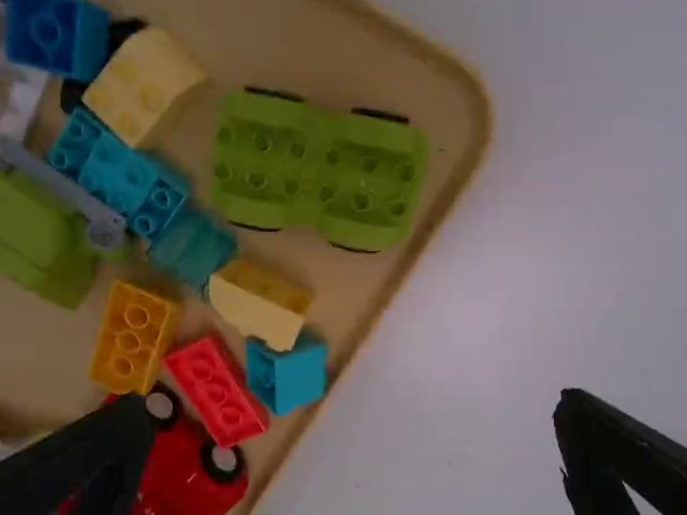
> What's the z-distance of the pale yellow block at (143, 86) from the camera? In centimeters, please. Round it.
That's 18 cm.
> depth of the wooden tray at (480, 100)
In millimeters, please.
The camera is 188 mm from the wooden tray at (480, 100).
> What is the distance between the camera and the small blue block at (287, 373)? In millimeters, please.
Its depth is about 207 mm.
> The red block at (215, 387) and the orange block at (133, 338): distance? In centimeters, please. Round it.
Roughly 5 cm.
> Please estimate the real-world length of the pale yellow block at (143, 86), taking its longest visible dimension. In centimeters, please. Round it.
That's around 5 cm.
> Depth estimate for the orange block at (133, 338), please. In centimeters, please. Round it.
Roughly 22 cm.
